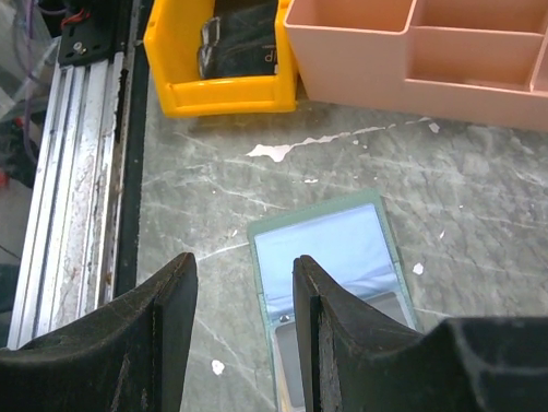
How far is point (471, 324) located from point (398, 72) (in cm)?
29.1

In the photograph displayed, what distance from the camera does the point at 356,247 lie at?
1.005ft

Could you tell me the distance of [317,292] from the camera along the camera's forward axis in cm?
10.9

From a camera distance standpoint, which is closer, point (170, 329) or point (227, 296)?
point (170, 329)

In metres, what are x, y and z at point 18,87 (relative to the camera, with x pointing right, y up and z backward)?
(-0.310, 0.143, -0.507)

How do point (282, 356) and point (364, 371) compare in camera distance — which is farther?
point (282, 356)

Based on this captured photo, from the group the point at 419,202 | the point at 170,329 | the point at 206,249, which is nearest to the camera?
the point at 170,329

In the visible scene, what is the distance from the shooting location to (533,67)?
28.7 centimetres

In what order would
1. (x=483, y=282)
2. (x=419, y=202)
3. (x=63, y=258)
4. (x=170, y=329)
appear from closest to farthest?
(x=170, y=329)
(x=483, y=282)
(x=419, y=202)
(x=63, y=258)

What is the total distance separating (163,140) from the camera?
0.40 metres

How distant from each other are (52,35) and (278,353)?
479mm

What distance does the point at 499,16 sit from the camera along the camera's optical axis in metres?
0.31

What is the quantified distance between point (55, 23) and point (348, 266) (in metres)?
0.48

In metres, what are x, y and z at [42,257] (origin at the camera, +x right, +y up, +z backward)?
(-0.215, -0.047, -0.388)

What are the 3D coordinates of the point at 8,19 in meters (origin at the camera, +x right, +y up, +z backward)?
(-0.359, 0.252, -0.565)

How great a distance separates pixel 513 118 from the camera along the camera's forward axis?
1.013 ft

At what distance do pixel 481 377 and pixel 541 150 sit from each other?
324 mm

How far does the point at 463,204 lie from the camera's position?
1.009ft

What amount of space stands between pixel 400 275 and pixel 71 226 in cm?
29.3

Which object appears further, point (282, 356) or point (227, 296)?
point (227, 296)

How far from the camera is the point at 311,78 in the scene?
0.34 meters

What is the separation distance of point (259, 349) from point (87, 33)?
397 mm

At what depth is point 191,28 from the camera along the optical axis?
1.311ft
